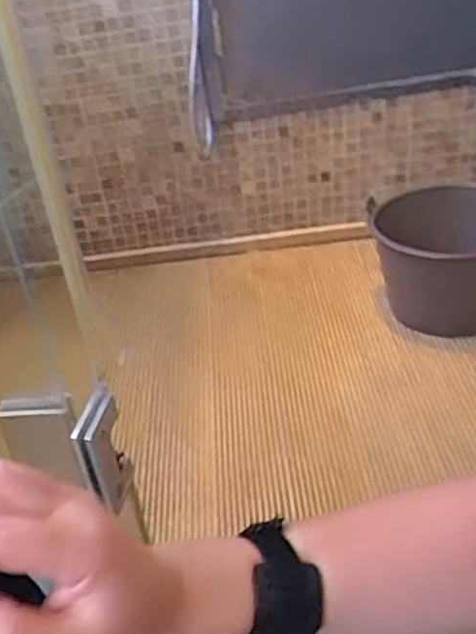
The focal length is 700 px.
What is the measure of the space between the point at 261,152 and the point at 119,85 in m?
0.300

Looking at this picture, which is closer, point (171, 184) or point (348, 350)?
point (348, 350)

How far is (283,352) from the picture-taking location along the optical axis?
1.178 meters

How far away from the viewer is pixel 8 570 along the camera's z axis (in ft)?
0.898

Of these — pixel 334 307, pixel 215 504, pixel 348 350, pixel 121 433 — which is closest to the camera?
pixel 215 504

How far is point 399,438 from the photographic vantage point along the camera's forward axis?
39.74 inches

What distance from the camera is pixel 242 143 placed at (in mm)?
1421

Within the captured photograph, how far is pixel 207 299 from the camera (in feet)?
4.396

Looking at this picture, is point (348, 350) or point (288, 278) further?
point (288, 278)

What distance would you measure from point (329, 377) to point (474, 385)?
0.698 ft

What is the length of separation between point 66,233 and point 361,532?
25.1 centimetres

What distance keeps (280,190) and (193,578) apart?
47.45 inches

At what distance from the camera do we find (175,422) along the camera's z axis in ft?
3.383

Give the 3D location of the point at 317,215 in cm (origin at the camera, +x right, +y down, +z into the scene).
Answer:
(16.5, -21.0, 151.8)

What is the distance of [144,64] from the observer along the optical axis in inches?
52.04

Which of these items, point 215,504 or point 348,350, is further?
point 348,350

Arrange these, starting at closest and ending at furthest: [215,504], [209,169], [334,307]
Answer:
[215,504], [334,307], [209,169]

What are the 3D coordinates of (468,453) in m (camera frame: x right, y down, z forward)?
(0.319, 0.191, 0.986)

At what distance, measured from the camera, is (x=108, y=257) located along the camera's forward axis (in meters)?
1.503

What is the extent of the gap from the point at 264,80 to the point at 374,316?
49.7 centimetres

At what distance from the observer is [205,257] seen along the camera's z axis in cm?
145.8

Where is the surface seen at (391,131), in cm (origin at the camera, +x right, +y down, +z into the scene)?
(29.4, -35.6, 142.7)

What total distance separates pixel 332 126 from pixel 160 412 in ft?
2.262
